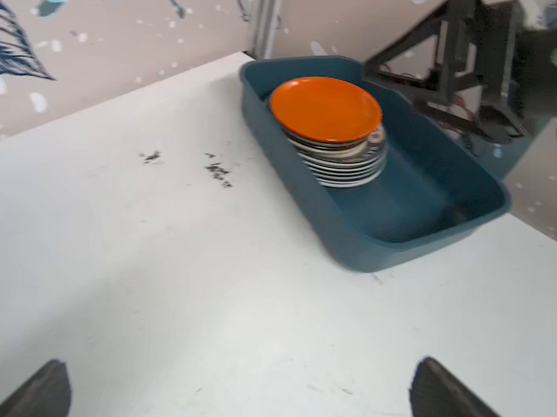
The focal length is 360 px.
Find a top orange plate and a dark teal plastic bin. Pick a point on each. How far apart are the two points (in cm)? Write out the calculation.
Top orange plate: at (324, 108), depth ≈ 51.4 cm
Dark teal plastic bin: at (434, 195), depth ≈ 51.1 cm
Offset across the image ≈ 19.5 cm
Depth offset = 51.4 − 51.1 = 0.3 cm
Total distance = √(offset across the image² + depth offset²) = √(19.5² + 0.3²) = 19.5 cm
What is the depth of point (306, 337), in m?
0.344
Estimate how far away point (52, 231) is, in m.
0.380
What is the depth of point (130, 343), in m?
0.316
